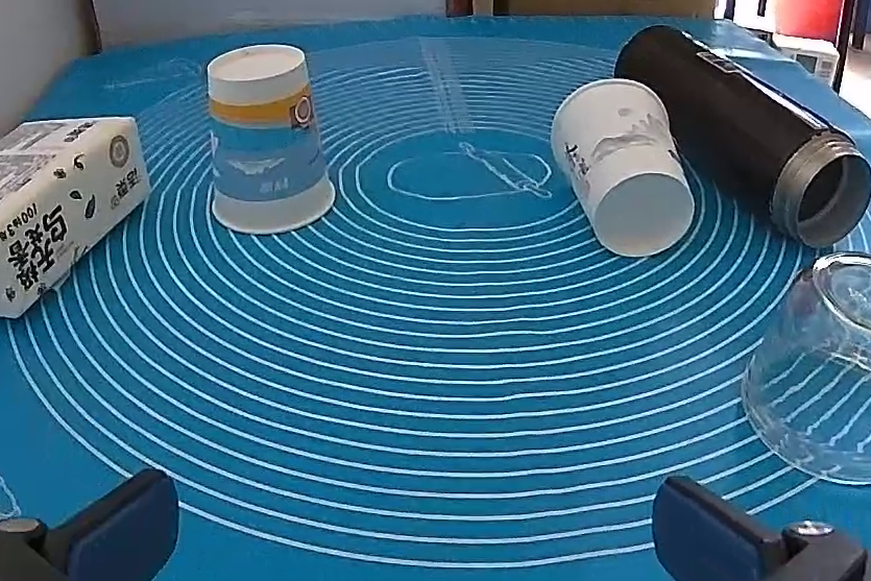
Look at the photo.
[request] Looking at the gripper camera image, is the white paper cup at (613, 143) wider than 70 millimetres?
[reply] No
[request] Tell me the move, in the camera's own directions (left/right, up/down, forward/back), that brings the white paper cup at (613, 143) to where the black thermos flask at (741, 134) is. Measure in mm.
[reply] 76 millimetres right, then 13 millimetres up, then 22 millimetres forward
